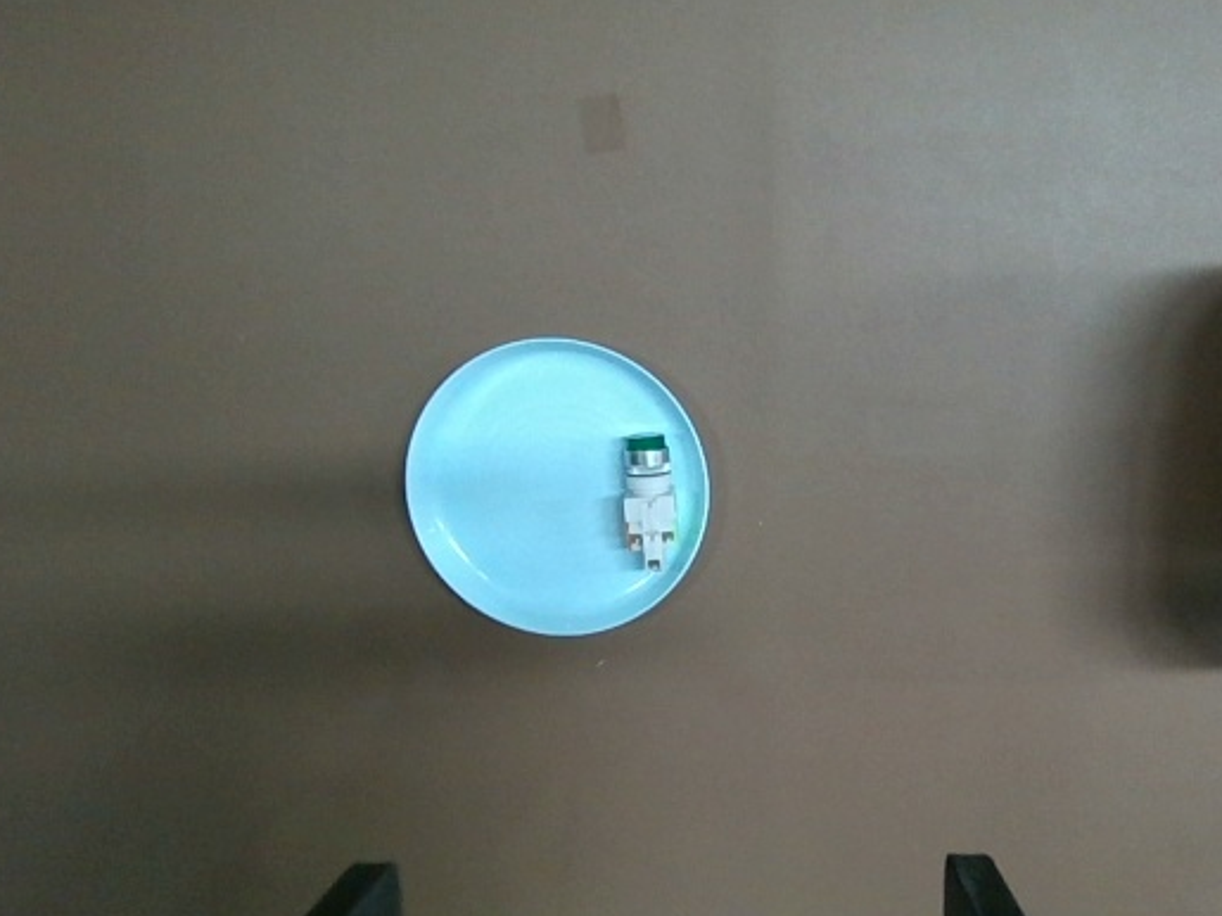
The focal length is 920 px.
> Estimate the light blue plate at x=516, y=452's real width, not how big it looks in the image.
18.5 centimetres
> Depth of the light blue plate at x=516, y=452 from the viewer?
56.7 centimetres
